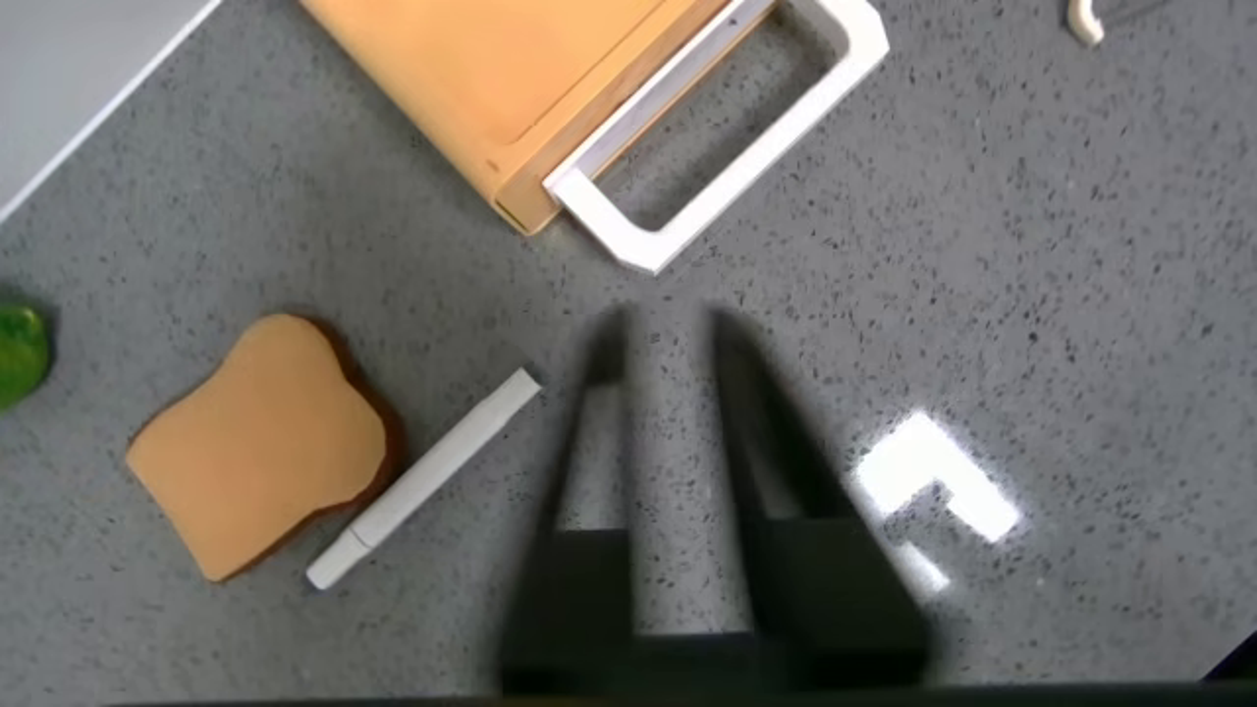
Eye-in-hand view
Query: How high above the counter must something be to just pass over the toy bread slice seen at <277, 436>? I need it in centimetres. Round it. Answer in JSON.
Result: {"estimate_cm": 2}
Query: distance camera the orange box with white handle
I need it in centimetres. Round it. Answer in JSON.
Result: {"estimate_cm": 23}
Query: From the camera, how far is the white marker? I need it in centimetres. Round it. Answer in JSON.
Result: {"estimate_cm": 29}
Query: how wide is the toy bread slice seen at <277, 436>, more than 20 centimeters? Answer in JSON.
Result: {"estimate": false}
